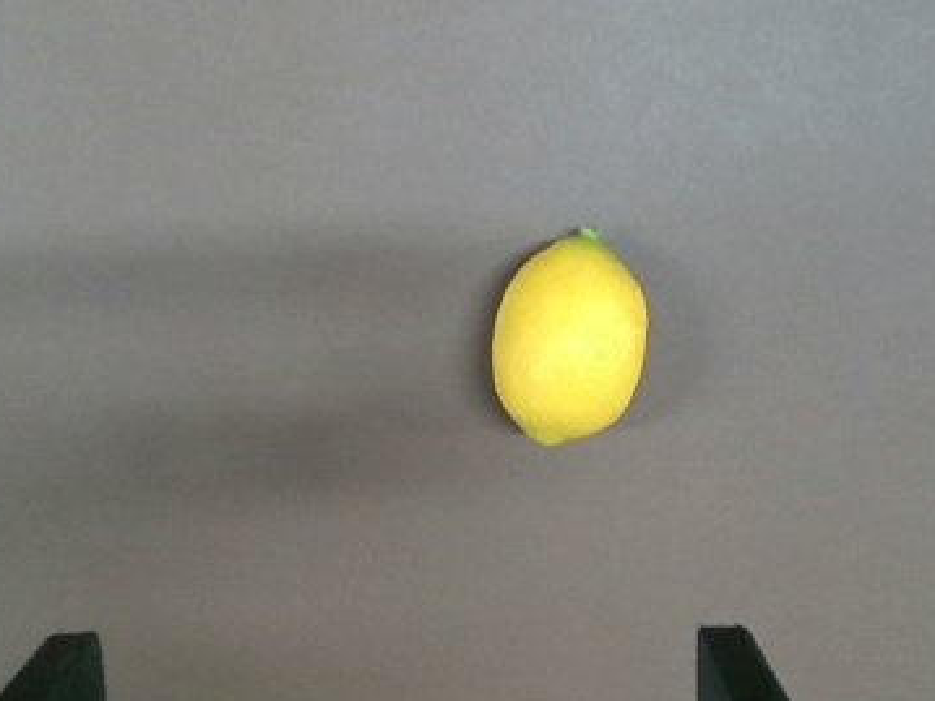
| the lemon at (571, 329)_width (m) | 0.06 |
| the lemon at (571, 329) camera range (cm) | 40 |
